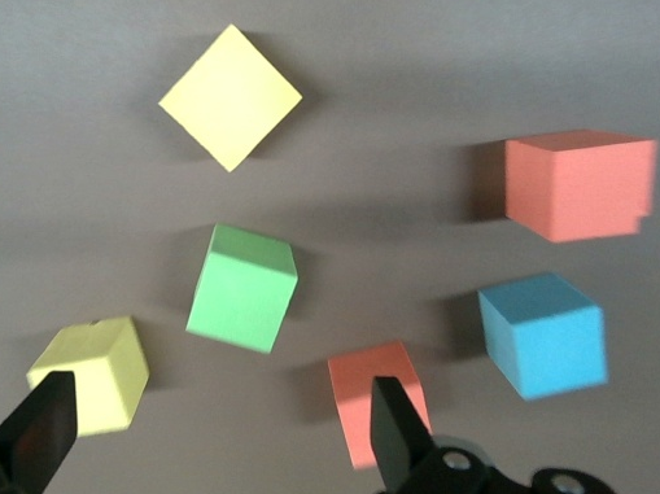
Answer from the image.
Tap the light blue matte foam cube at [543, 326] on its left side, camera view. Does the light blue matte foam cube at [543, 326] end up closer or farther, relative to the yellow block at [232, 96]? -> Farther
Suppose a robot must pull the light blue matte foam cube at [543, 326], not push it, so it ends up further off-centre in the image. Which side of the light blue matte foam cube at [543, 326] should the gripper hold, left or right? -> Right
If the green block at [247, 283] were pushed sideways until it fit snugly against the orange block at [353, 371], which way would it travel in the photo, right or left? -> Right
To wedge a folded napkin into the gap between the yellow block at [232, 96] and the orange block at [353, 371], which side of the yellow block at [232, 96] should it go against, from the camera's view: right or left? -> Right
